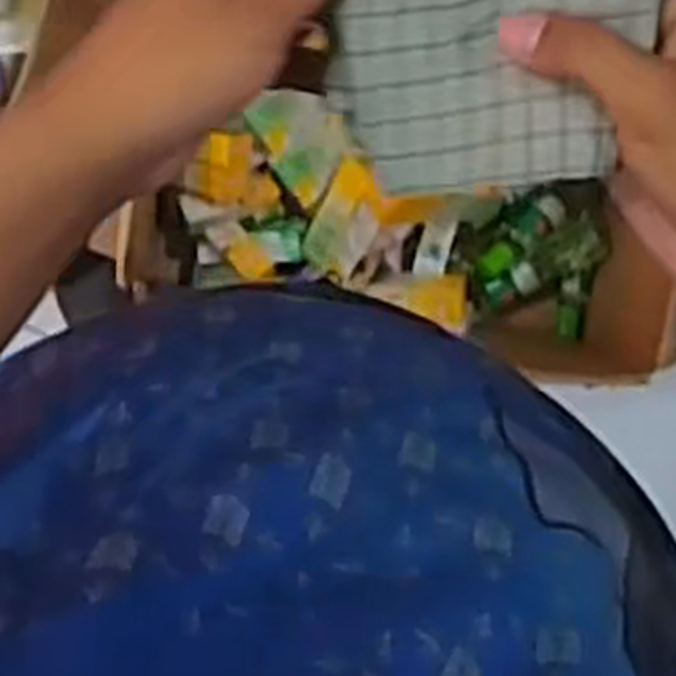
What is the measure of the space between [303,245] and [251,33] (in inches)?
25.66

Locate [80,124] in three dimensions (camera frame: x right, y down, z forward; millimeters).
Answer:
(-87, -72, 420)

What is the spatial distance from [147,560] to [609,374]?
32.60 inches

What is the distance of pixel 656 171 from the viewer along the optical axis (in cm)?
42.5

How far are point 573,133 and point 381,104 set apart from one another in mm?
72

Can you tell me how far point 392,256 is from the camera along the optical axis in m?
1.09

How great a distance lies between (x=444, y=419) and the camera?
0.48 m

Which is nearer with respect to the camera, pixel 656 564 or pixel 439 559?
pixel 439 559

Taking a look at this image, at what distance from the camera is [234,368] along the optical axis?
1.608ft

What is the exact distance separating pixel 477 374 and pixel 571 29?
6.07 inches

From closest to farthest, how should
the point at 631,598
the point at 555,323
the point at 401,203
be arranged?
the point at 631,598 → the point at 401,203 → the point at 555,323

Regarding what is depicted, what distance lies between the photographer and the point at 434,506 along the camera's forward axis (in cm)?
43.6

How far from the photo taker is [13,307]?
1.474 ft

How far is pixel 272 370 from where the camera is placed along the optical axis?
0.49 meters

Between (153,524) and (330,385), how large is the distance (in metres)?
0.12

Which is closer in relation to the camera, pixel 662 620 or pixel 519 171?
pixel 519 171

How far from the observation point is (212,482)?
1.327 ft

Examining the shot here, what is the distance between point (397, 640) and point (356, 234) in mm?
684

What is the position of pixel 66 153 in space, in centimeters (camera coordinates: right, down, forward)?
(-9.2, -6.2, 42.1)

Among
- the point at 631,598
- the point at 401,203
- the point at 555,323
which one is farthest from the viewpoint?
the point at 555,323

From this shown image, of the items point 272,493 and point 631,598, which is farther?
point 631,598

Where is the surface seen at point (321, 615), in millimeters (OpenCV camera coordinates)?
(-5, 77, 365)

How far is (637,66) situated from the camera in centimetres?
41.1
